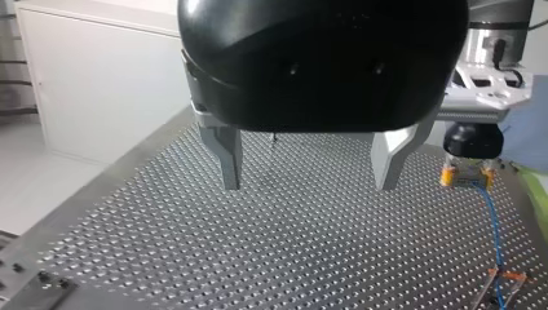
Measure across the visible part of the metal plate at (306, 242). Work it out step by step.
Actual size ≈ 70.5 cm
Edge pixels: (80, 218), (489, 220)
Size in the image = sqrt((489 - 80)^2 + (220 - 218)^2) = 409 px
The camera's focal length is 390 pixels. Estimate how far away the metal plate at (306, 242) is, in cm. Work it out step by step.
Distance = focal length * actual size / size in the image = 390 * 70.5 / 409 = 67.2 cm
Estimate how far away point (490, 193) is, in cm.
81.7
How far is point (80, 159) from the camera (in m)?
2.026
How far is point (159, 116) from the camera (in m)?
1.759
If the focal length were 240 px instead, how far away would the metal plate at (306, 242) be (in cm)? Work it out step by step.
Distance = focal length * actual size / size in the image = 240 * 70.5 / 409 = 41.4 cm
